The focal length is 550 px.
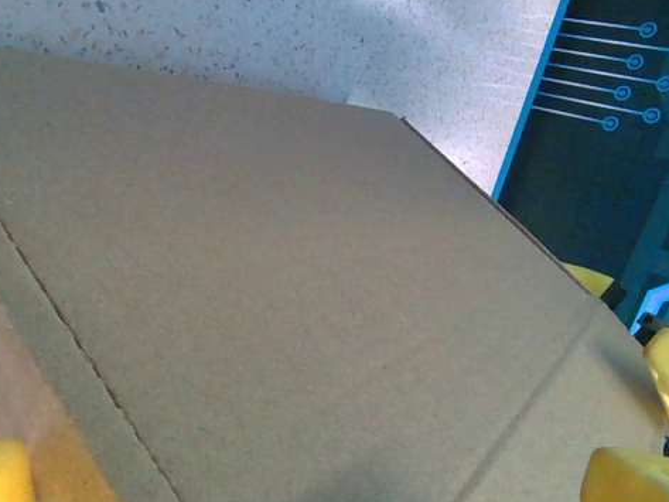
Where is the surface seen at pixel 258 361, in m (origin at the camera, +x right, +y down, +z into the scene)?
(-0.016, 0.023, 0.113)

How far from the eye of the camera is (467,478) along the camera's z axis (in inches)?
4.83

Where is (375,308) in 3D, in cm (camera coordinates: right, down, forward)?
(1.1, 1.6, 15.5)

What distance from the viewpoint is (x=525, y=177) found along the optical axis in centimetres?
75.9

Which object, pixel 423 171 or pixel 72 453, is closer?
pixel 72 453

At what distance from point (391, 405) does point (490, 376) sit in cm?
4.9

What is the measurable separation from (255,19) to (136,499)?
24.8 cm

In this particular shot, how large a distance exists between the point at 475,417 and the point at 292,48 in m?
0.230

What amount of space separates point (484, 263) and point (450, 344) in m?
0.078

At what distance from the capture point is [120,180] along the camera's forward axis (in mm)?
130

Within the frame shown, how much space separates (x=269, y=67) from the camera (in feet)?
0.962

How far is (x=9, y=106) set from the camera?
12.7 centimetres

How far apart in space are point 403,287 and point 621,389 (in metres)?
0.106

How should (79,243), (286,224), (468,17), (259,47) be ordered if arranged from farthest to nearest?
(468,17), (259,47), (286,224), (79,243)

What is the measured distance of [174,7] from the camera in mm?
232

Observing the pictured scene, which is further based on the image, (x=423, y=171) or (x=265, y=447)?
(x=423, y=171)

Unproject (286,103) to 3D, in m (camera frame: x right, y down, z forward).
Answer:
(-0.022, -0.065, 0.247)

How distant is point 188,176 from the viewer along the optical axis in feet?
0.494

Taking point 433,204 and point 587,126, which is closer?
point 433,204

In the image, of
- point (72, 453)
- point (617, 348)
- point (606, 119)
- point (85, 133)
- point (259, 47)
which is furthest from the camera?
point (606, 119)

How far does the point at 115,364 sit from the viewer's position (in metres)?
0.092

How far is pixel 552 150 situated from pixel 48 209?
72.8 cm

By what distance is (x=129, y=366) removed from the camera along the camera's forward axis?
9.3 cm
